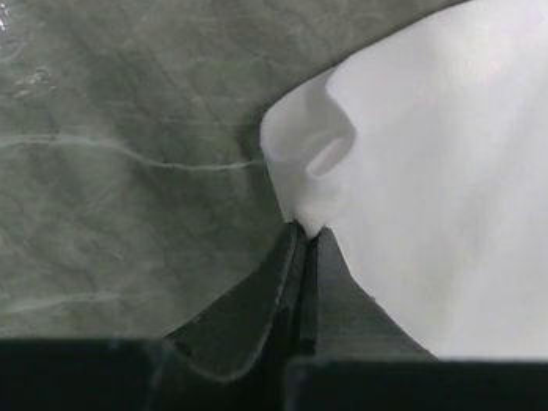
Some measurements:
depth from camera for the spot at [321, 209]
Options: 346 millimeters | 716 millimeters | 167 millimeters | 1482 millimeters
167 millimeters
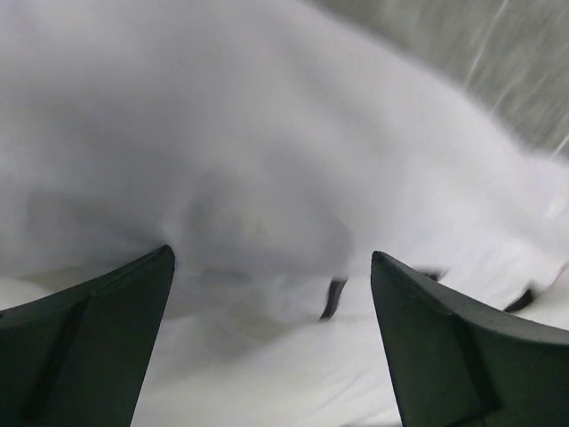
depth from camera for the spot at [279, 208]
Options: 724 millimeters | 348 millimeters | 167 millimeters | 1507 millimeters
167 millimeters
